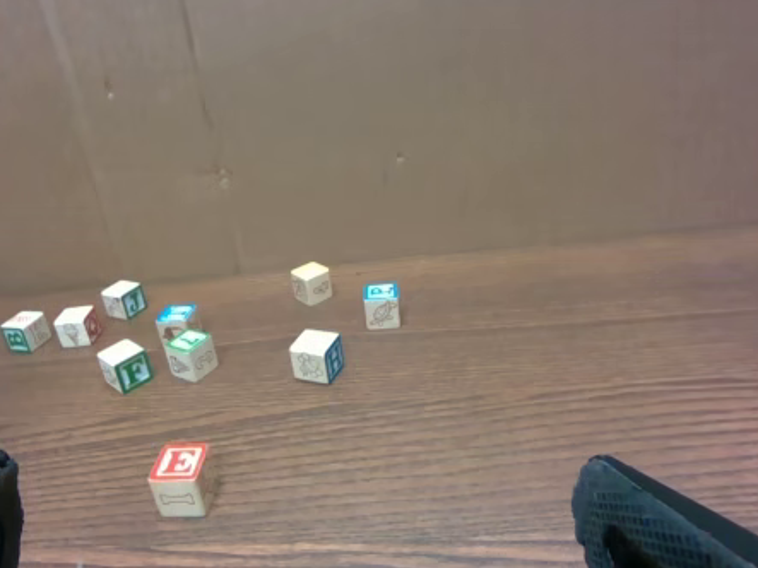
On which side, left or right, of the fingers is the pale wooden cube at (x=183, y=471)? Left.
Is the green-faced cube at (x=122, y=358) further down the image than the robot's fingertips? No.
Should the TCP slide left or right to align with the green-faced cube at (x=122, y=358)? Left.
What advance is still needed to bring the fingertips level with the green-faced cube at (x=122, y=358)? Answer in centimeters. Around 31.5 cm.
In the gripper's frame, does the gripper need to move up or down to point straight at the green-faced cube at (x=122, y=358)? Down.
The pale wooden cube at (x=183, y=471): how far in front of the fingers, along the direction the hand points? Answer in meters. Around 0.179 m.
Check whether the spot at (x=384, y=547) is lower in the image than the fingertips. Yes.
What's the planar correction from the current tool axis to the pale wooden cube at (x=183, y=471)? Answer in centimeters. 7.6 cm to the left; 16.9 cm down.
